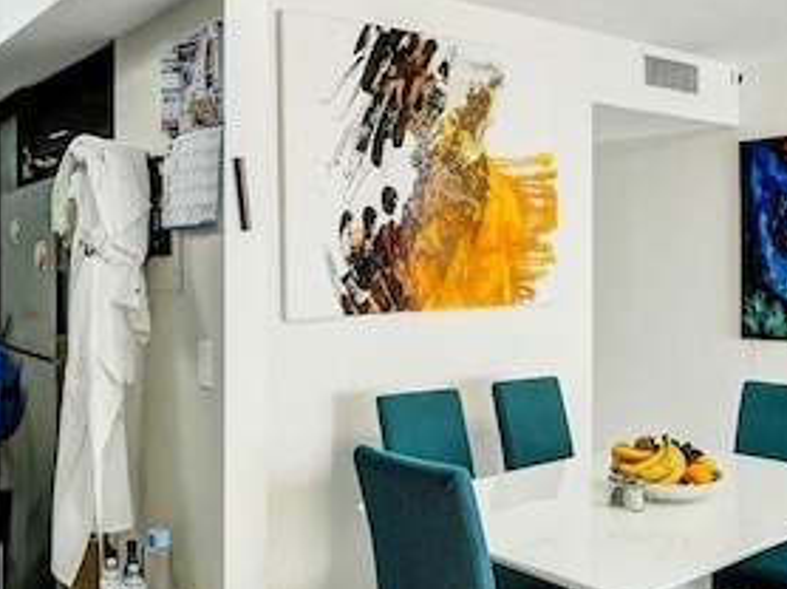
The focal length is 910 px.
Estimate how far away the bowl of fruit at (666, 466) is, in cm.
270.7
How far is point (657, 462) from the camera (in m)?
2.71
